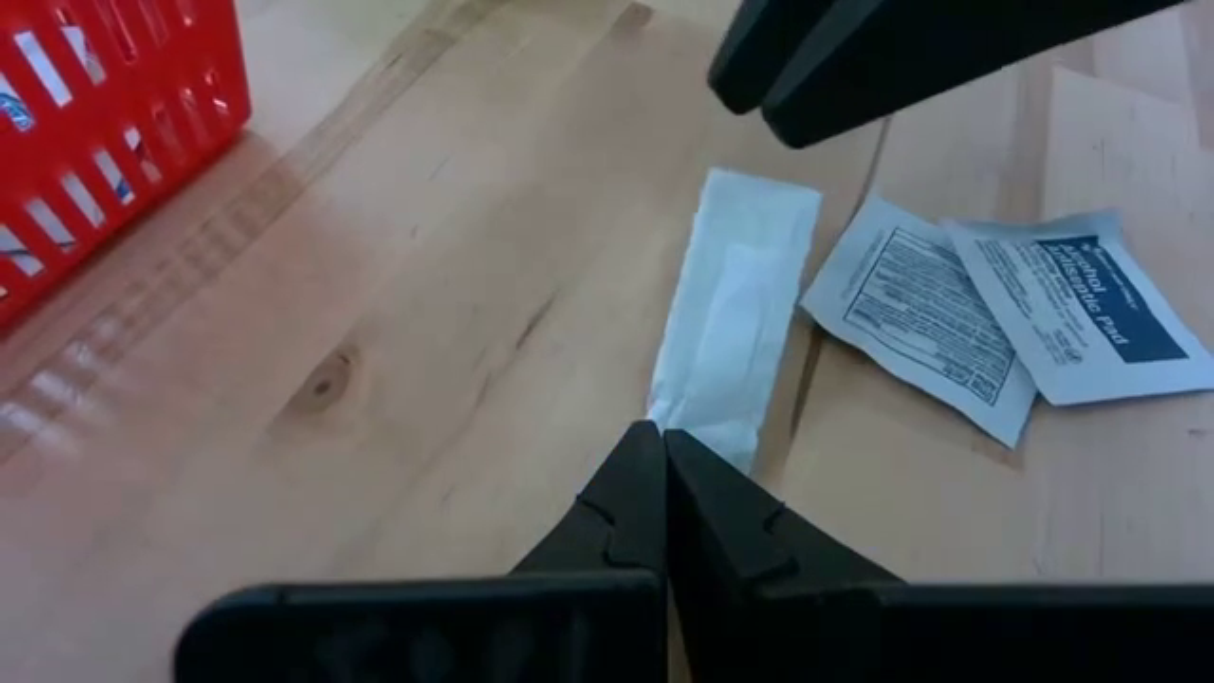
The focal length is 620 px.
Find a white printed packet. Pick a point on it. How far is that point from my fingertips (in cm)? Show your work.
Where the fingertips would meet: at (669, 453), depth ≈ 11.0 cm
White printed packet: at (892, 300), depth ≈ 13.8 cm
Forward = object depth − fingertip depth = 13.8 − 11.0 = 2.8 cm
Right of the fingertips ≈ 5.3 cm
Down from the fingertips ≈ -2.9 cm
Distance = √(forward² + right² + down²) = √(2.8² + 5.3² + (-2.9)²) = 6.7 cm
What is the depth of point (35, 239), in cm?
10.9
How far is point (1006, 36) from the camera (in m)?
0.09
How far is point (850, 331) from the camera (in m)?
0.13
